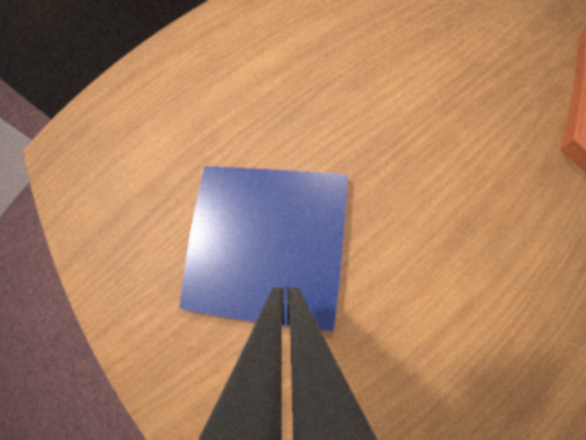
Lateral shift needed to align the end effector with the tile? Maybe 0.4 in left.
Lateral shift needed to align the end effector with the spot at pixel (315,146)? Maybe 0.7 in right.
Lateral shift needed to align the end effector with the spot at pixel (479,28)? Maybe 6.7 in right.
Lateral shift needed to align the end effector with the spot at pixel (304,9)? Maybe 0.7 in right.
